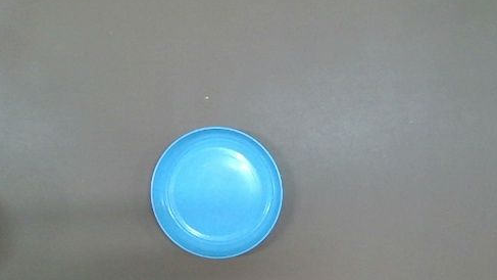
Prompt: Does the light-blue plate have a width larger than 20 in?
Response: no

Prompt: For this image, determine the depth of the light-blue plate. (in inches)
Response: about 23.7 in

